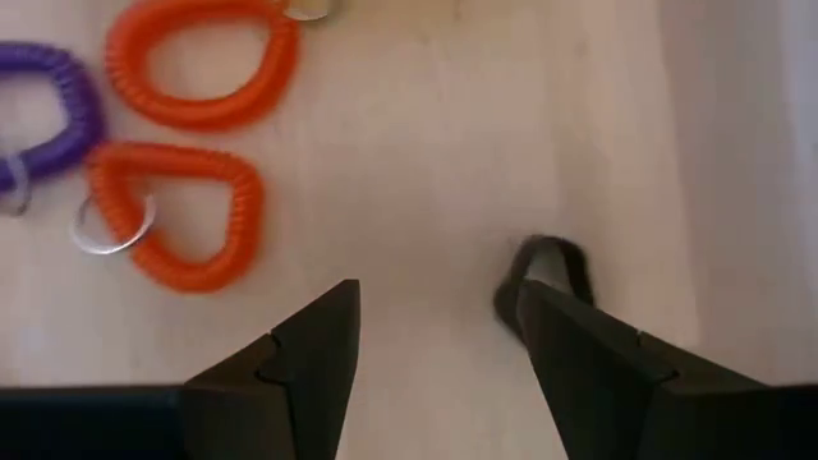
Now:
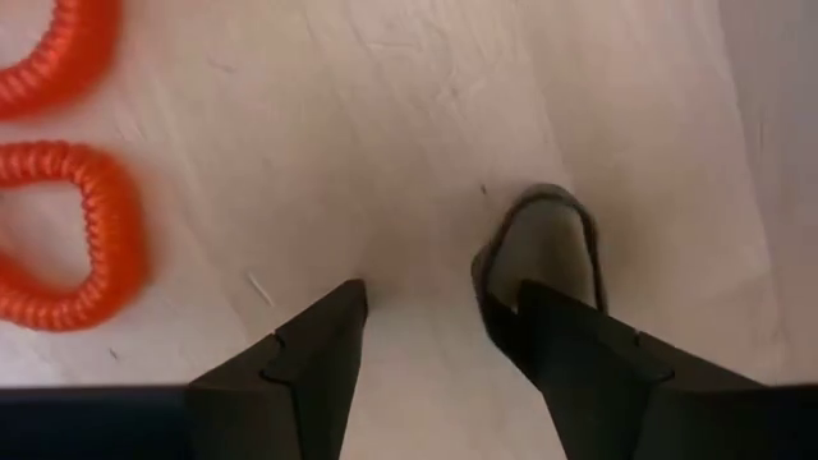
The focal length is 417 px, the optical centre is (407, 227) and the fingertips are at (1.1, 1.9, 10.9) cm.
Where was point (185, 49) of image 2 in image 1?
[325, 107]
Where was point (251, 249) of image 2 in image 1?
[334, 253]
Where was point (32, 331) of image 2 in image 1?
[164, 289]
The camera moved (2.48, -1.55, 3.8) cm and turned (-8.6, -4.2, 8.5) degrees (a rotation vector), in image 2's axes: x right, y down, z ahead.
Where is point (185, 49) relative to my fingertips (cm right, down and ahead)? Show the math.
Same point in image 1: (325, 107)
Lens distortion: small
Corrected for the turn = (325, 107) rotated by (8.6, 4.2, -8.5) degrees = (331, 50)
Shift in x = 331 − 185 = 146 px
Pixels from centre = 331 − 407 = -76 px
Depth = (focal length × move right − pixels from centre × move ahead) ÷ shift = (417 × 2.48 − (-76) × 3.8) ÷ 146 = (1034.16 − (-288.8)) ÷ 146 = 1322.96 ÷ 146 = 9.1 cm
Right of the camera = (x − centre x) × depth ÷ focal length = (185 − 407) × 9.1 ÷ 417 = -4.8 cm
Down from the camera = (y − centre y) × depth ÷ focal length = (49 − 227) × 9.1 ÷ 417 = -3.9 cm
Offset = (right, down, depth) − fingertips = (-4.8, -3.9, 9.1) − (1.1, 1.9, 10.9) = (-5.9, -5.8, -1.8) cm
Between the fingers? no
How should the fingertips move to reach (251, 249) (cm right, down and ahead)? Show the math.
Same point in image 1: (334, 253)
Lens distortion: small
Corrected for the turn = (334, 253) rotated by (8.6, 4.2, -8.5) degrees = (365, 199)
Shift in x = 365 − 251 = 114 px
Pixels from centre = 365 − 407 = -42 px
Depth = (focal length × move right − pixels from centre × move ahead) ÷ shift = (417 × 2.48 − (-42) × 3.8) ÷ 114 = (1034.16 − (-159.6)) ÷ 114 = 1193.76 ÷ 114 = 10.5 cm
Right of the camera = (x − centre x) × depth ÷ focal length = (251 − 407) × 10.5 ÷ 417 = -3.9 cm
Down from the camera = (y − centre y) × depth ÷ focal length = (249 − 227) × 10.5 ÷ 417 = 0.6 cm
Offset = (right, down, depth) − fingertips = (-3.9, 0.6, 10.5) − (1.1, 1.9, 10.9) = (-5.0, -1.3, -0.4) cm
Between the fingers? maybe
